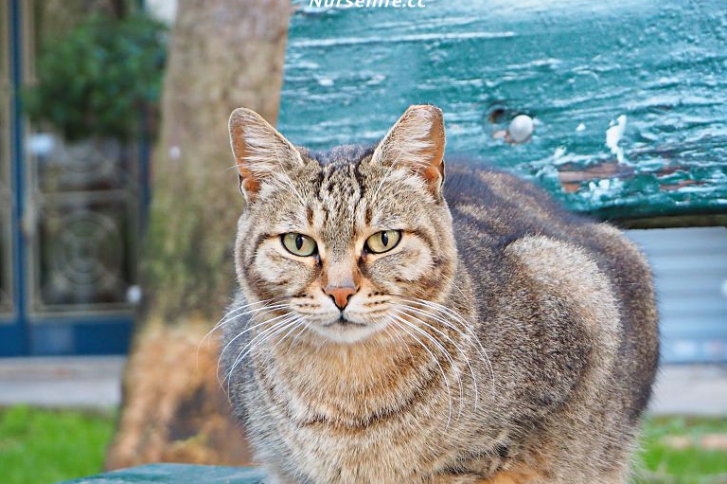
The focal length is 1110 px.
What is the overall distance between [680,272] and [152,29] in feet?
16.5

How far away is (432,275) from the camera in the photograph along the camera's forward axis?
6.58ft

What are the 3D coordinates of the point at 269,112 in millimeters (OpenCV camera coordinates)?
(-394, -543, 4675)

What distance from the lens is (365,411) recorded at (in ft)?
6.38

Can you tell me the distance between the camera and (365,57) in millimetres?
2452

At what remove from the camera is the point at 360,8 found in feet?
8.10

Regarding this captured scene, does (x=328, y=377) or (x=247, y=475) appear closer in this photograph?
(x=328, y=377)

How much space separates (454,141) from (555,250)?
0.36 m

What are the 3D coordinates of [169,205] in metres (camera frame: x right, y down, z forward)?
(-0.83, -0.16, 4.81)

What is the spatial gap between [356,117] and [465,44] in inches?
11.2

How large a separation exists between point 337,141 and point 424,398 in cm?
74

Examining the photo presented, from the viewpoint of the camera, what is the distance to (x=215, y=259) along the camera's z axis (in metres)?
4.69

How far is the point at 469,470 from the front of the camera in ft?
6.37

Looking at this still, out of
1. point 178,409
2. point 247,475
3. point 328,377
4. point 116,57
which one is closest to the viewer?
point 328,377

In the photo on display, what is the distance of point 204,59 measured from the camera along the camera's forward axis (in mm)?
4861

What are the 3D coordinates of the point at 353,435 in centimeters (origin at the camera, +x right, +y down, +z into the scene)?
(-2, 34, 194)

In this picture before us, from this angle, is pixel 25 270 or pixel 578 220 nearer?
pixel 578 220

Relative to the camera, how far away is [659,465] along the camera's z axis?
202 inches

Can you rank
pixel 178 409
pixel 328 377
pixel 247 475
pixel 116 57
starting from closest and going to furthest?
pixel 328 377 → pixel 247 475 → pixel 178 409 → pixel 116 57

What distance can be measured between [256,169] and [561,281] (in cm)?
62

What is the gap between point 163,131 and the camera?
4.91 metres

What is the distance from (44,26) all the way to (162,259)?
262 inches

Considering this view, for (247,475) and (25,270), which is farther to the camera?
(25,270)
